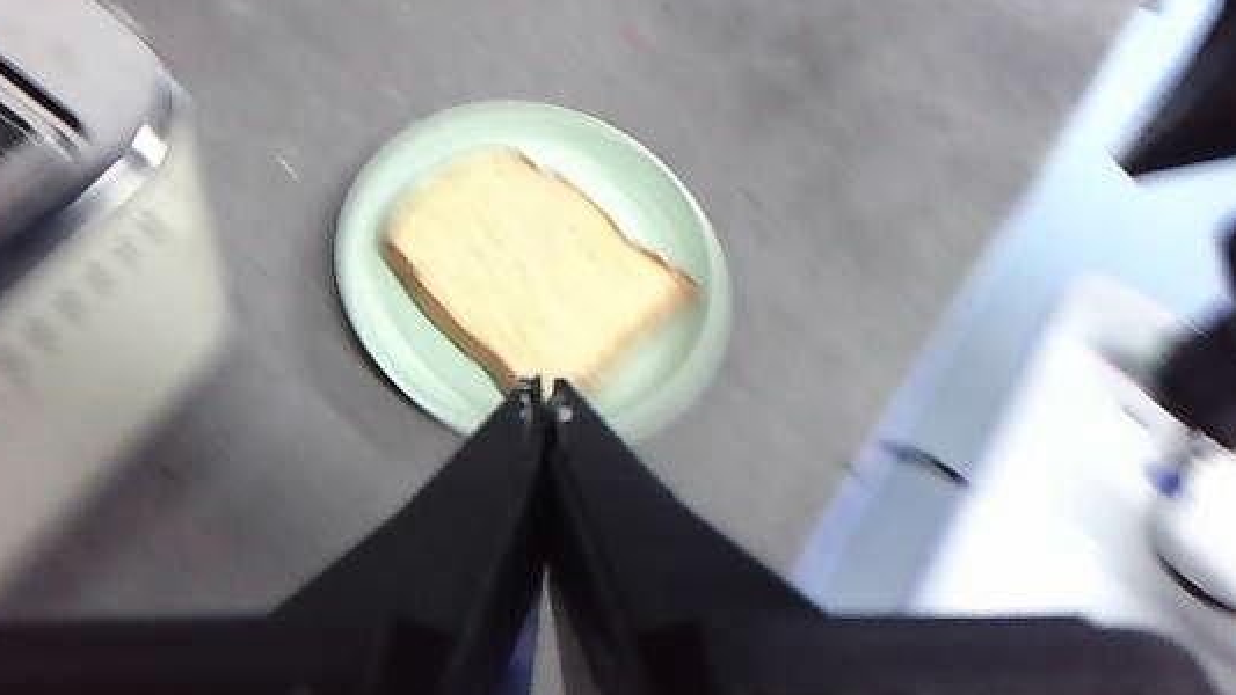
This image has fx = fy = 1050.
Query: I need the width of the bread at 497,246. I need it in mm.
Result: My estimate is 144 mm.
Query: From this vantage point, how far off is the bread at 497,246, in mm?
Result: The bread at 497,246 sits about 555 mm away.
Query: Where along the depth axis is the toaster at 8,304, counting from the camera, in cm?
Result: The camera is 33.8 cm from the toaster at 8,304.
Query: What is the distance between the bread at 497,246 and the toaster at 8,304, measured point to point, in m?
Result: I'd say 0.262 m.
